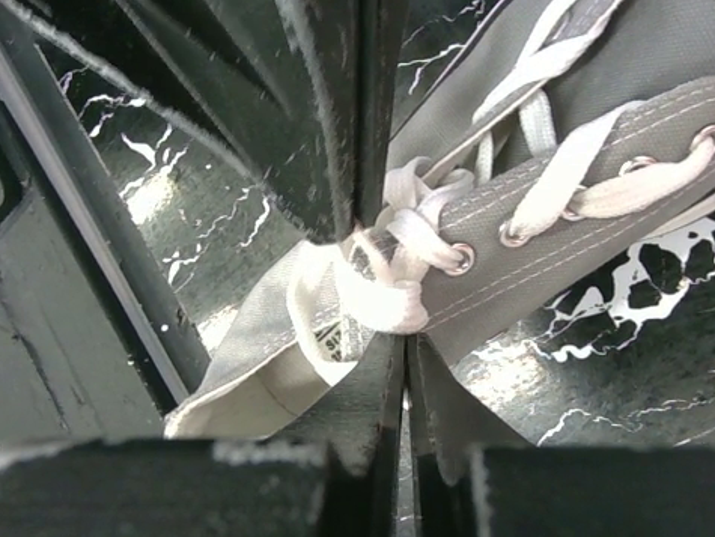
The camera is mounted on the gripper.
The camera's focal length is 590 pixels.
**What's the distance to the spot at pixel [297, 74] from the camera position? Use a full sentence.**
The depth at the spot at pixel [297, 74] is 94 mm.

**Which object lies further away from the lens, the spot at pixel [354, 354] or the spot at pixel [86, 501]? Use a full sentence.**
Of the spot at pixel [354, 354] and the spot at pixel [86, 501], the one farther from the camera is the spot at pixel [354, 354].

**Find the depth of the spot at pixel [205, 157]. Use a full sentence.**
The camera's distance to the spot at pixel [205, 157] comes out to 263 mm.

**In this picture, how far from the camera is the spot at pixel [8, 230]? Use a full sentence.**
The estimated depth of the spot at pixel [8, 230] from the camera is 329 mm.

